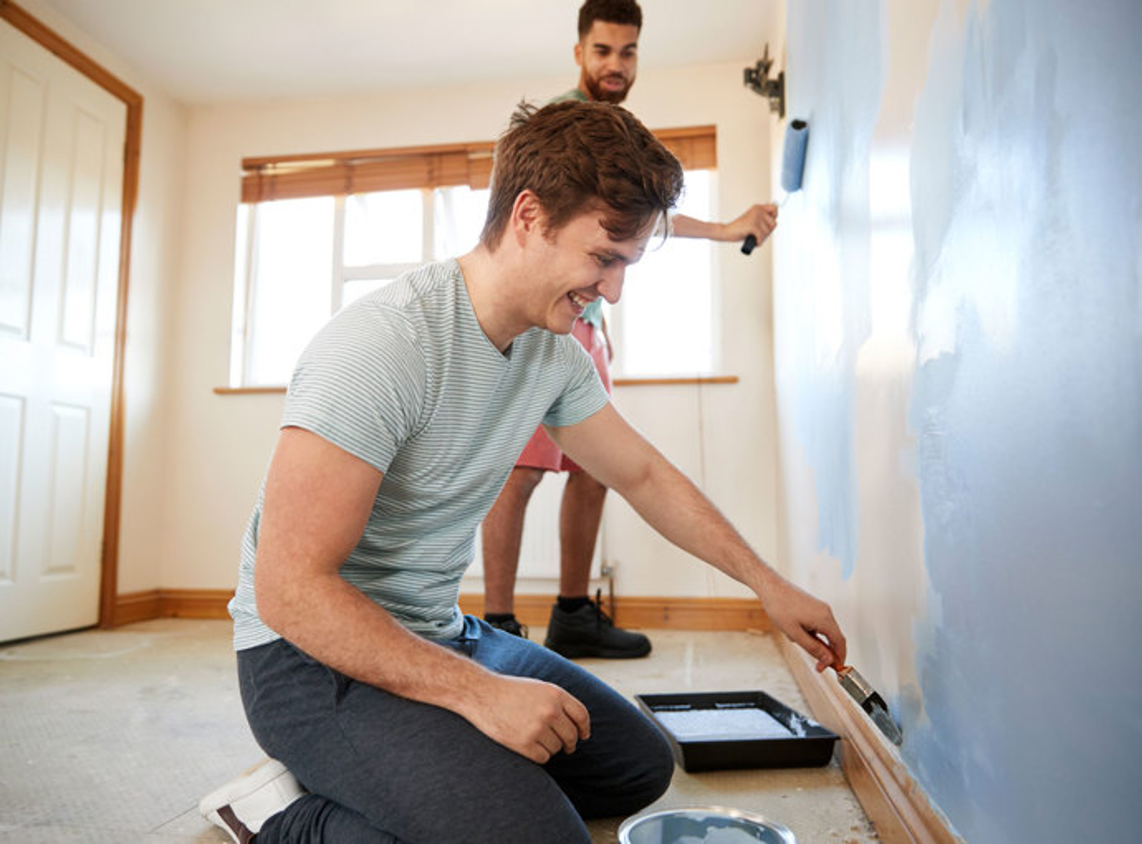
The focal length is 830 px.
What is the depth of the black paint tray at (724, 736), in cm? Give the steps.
Edge pixels: (636, 697), (837, 740)
Physical size ≈ 33.6 cm
Apparent size = √((837 - 636)² + (740 - 697)²) = 206 px
Depth = focal length · physical size / apparent size = 830 · 33.6 / 206 = 135.4 cm
